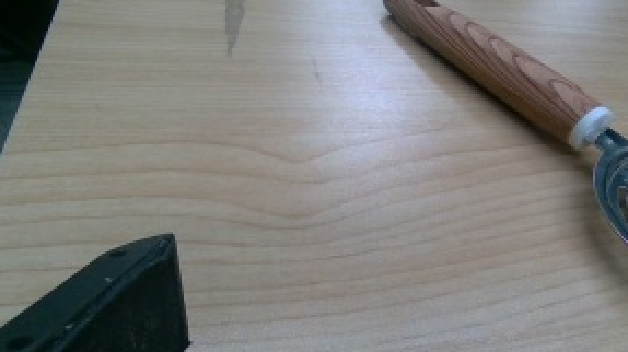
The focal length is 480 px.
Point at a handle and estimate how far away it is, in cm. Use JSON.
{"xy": [528, 86], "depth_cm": 18.0}
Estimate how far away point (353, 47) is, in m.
0.210
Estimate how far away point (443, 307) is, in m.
0.133
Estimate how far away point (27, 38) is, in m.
1.016
